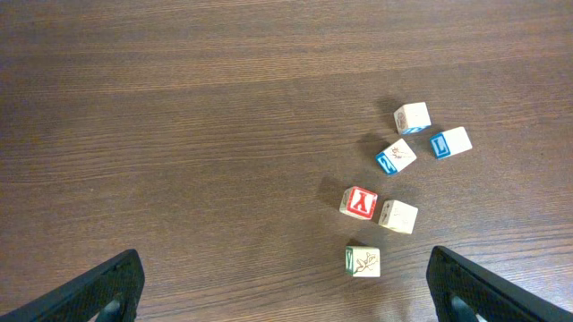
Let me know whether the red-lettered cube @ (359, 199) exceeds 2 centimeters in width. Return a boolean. true
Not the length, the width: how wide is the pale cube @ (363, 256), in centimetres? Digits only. 3.6
